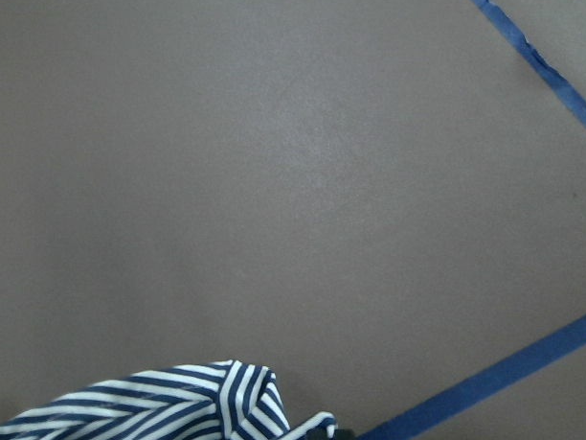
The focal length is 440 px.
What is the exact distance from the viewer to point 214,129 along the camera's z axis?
9.86 inches

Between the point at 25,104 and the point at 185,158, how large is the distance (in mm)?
115

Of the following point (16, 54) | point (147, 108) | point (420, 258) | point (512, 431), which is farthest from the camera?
point (16, 54)

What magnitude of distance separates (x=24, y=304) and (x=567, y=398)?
25.4cm

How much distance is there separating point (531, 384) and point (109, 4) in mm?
330

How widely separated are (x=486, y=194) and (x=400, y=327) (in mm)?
79

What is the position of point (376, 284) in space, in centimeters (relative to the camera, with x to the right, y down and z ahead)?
(3.9, 3.0, 20.8)

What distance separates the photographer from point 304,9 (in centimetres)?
27.7

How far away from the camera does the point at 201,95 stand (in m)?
0.26

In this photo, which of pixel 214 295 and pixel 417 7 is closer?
pixel 214 295

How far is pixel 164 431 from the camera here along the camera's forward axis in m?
0.18

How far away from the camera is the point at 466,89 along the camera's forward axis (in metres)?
0.24

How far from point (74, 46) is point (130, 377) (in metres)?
0.21

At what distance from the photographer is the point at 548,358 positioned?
188mm

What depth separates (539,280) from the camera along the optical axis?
200 millimetres

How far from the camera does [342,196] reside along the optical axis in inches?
8.92

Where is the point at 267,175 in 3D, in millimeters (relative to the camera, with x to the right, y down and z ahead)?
(-14, -24, 236)

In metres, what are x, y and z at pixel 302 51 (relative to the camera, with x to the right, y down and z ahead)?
(0.005, -0.101, 0.264)

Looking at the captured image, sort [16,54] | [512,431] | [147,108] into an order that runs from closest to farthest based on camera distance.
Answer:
[512,431] → [147,108] → [16,54]

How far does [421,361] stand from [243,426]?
0.08m

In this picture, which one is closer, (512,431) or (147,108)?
(512,431)

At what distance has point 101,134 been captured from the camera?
258 millimetres

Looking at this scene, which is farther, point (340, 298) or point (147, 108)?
point (147, 108)
